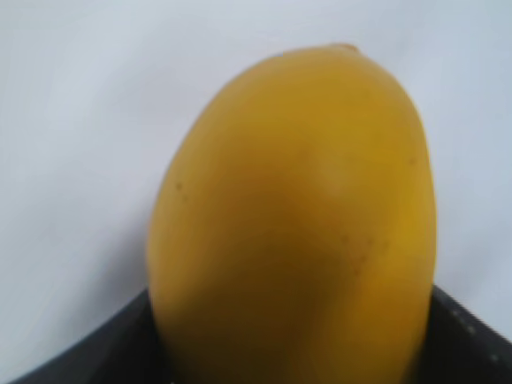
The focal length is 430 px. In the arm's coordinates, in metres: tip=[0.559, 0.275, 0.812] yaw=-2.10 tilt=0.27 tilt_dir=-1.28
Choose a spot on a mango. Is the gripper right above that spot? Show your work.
Mango: pixel (292, 243)
Going straight down, the gripper lands at: (293, 325)
Offset right in the image ≈ -0.009 m
Offset up in the image ≈ 0.035 m
Image right, in the arm's axes = (cos(yaw), sin(yaw)) = (cos(-2.10), sin(-2.10)) = (-0.505, -0.863)
Image up, in the arm's axes = (-sin(yaw), cos(yaw)) = (0.863, -0.505)
Move = offset right · image right + offset up · image up = -0.009 · (-0.505, -0.863) + 0.035 · (0.863, -0.505) = (0.035, -0.010) m
Goal = tip + move = (0.559, 0.275) + (0.035, -0.010) = (0.594, 0.265) m
Length of the move = √(0.035² + (-0.010)²) = 0.036 m
Lined up (within 0.02 m)? 0.036 ≥ 0.02, so no
